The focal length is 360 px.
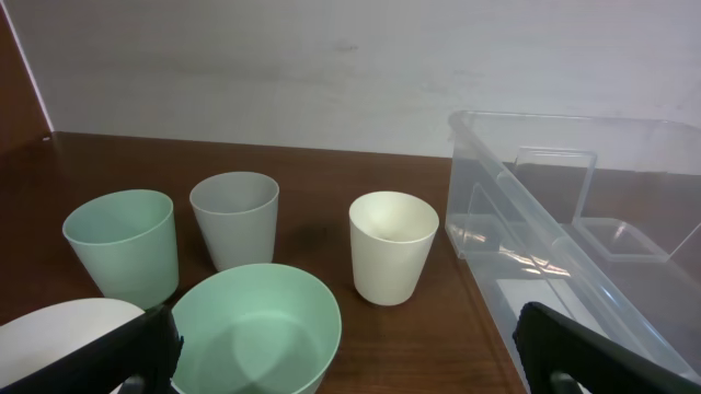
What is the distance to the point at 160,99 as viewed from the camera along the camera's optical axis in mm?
599

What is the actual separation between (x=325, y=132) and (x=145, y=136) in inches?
12.85

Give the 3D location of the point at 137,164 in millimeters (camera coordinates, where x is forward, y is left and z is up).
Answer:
(541, 328, 52)

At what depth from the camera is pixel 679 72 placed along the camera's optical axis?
538 mm

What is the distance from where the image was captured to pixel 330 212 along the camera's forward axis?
0.455 meters

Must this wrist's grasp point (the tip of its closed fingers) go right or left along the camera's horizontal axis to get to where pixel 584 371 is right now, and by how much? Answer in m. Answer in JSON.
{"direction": "right", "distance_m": 0.047}

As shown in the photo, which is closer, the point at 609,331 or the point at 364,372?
the point at 609,331

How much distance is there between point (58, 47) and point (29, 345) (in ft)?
1.769

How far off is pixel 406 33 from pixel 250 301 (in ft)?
1.446

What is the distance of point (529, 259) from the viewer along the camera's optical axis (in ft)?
0.781

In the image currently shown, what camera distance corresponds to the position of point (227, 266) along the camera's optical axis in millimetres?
330

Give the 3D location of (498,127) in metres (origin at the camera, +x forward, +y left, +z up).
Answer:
(0.399, -0.166, 0.080)

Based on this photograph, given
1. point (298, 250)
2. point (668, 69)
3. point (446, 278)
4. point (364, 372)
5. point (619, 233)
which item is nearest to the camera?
point (364, 372)

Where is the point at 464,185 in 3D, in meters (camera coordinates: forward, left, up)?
(0.358, -0.114, 0.013)

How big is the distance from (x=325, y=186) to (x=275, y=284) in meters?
0.236

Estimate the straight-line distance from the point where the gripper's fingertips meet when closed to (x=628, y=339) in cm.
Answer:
12.4

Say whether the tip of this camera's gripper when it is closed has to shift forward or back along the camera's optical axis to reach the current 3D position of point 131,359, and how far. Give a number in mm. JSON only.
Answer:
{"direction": "back", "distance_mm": 20}

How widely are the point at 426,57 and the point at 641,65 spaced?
326mm

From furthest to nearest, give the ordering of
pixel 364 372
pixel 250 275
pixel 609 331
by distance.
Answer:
pixel 250 275
pixel 364 372
pixel 609 331

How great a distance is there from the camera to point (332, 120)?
23.78 inches

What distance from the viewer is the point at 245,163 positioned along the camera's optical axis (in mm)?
565

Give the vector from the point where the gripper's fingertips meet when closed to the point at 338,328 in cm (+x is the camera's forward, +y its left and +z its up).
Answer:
(15.1, 0.8, -5.7)

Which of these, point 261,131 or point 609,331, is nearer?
point 609,331

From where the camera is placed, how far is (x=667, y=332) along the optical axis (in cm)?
31.7

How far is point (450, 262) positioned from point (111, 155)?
1.767 feet

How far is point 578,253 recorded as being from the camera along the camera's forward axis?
0.599 ft

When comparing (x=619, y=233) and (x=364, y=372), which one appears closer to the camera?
(x=364, y=372)
